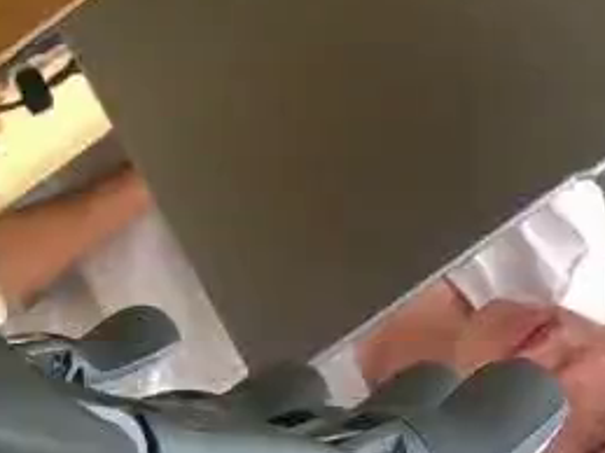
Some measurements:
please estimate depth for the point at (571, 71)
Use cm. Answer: Looks like 35.6 cm.
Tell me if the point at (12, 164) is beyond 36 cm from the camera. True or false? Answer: True
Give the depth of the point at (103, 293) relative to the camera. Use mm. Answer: The point at (103, 293) sits about 707 mm away.
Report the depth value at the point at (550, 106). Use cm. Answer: 35.3 cm, roughly.
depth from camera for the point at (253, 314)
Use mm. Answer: It's 358 mm away.
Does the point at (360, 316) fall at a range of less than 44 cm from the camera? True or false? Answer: True
